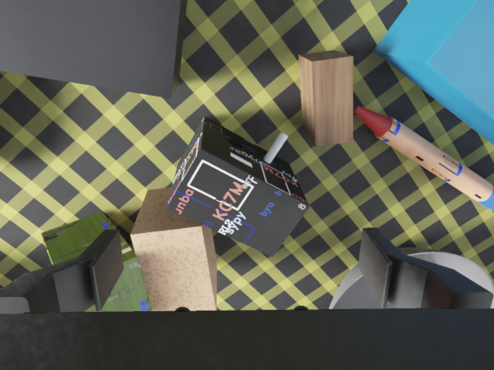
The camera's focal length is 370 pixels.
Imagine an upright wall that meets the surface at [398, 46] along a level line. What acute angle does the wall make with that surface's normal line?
90 deg
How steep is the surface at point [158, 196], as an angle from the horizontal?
90 deg
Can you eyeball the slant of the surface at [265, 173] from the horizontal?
90 deg
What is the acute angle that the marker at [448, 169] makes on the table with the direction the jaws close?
31 deg
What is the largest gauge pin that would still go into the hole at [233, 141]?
1.4 cm
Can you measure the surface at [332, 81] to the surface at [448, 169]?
11.8 cm
